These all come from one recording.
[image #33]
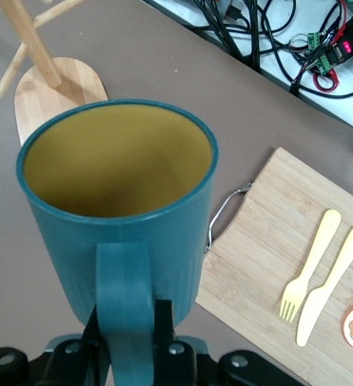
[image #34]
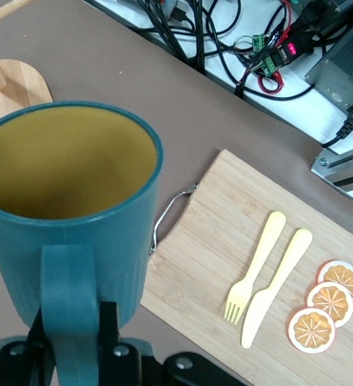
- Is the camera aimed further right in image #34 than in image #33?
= yes
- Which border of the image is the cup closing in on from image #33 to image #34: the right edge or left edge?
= left edge
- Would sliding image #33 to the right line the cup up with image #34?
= no
